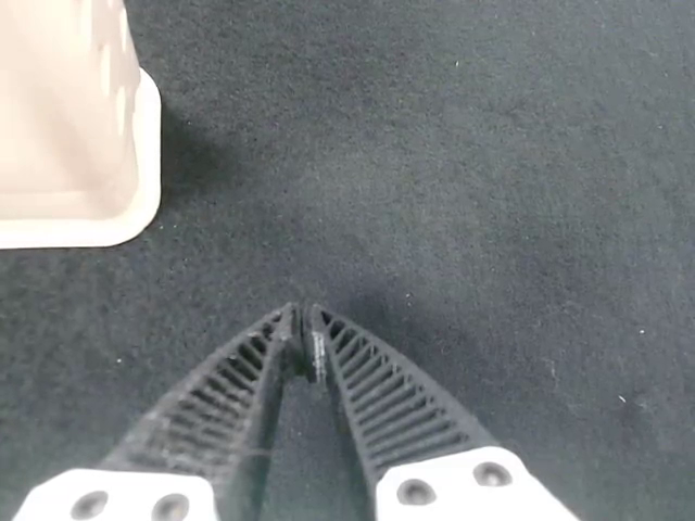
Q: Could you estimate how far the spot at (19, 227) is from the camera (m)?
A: 0.150 m
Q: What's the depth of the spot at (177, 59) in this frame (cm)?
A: 18.6 cm
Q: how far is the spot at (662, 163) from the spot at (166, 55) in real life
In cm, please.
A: 20.9 cm
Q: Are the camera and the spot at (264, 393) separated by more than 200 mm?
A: no
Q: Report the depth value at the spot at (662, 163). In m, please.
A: 0.214 m
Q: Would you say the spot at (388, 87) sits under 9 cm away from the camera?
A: no
